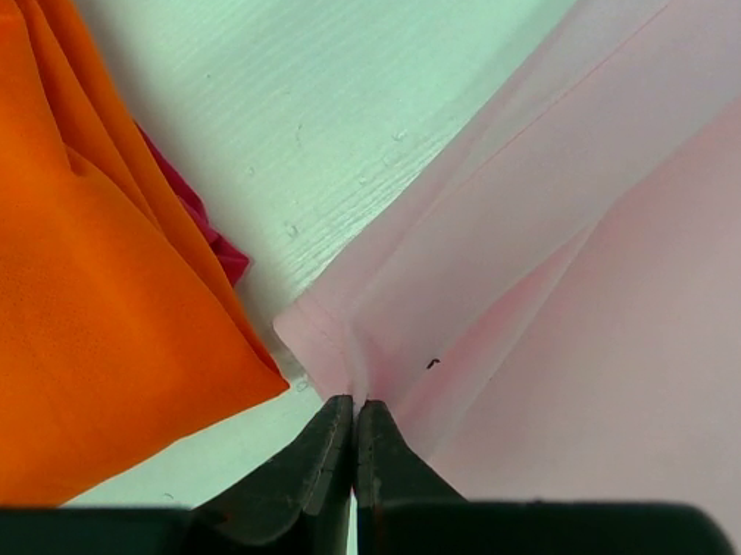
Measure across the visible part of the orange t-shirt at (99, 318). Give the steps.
Actual size ≈ 14.8 cm
Edge pixels: (99, 62), (99, 480)
Size in pixels = 480 - 62 = 418 px
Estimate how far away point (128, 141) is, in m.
0.199
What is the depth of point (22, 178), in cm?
17.0
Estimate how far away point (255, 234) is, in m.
0.234
